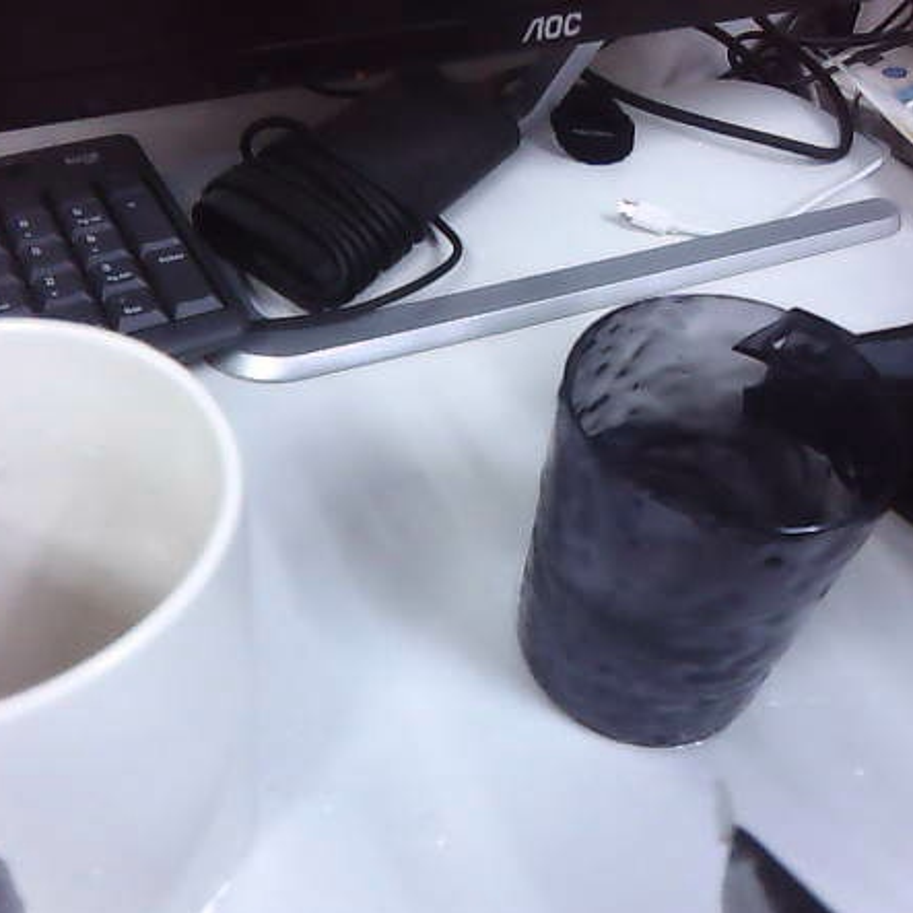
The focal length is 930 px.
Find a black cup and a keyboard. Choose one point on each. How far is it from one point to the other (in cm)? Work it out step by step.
Black cup: pixel (726, 462), depth ≈ 23.0 cm
Keyboard: pixel (71, 231), depth ≈ 34.3 cm
Gap in the image plane ≈ 22.5 cm
Depth gap = 34.3 − 23.0 = 11.3 cm
Straight-line distance = √(gap in the image plane² + depth gap²) = √(22.5² + 11.3²) = 25.2 cm
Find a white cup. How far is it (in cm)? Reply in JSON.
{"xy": [15, 664], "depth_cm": 22.2}
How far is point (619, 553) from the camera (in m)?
0.194
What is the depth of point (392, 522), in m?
0.304
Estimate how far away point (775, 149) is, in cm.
48.4
